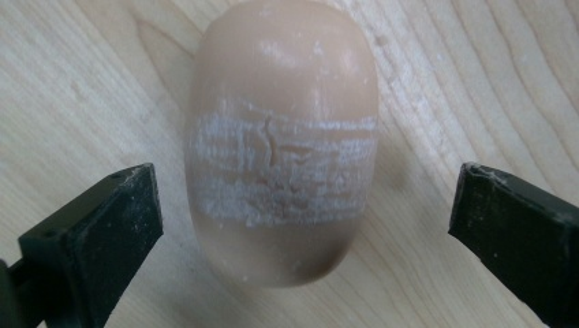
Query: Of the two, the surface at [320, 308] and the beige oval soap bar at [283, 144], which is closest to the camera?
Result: the beige oval soap bar at [283, 144]
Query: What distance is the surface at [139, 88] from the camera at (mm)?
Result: 102 millimetres
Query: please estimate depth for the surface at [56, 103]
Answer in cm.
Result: 10.4 centimetres
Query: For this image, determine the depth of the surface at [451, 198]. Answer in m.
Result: 0.115 metres
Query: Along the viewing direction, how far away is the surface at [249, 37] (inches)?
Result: 2.8 inches
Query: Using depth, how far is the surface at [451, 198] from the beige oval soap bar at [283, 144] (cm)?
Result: 8.0 centimetres
